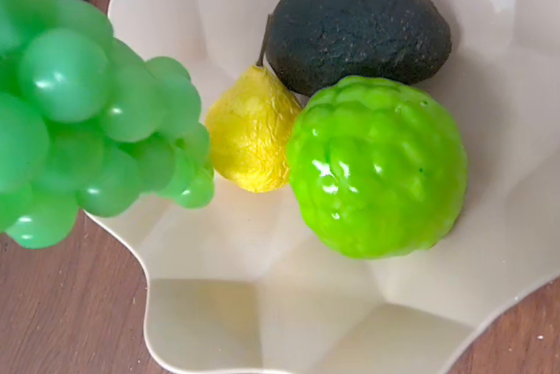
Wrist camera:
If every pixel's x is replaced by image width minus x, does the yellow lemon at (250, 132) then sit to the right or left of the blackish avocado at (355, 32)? right
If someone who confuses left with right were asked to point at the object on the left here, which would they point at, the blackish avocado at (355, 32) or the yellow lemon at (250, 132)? the blackish avocado
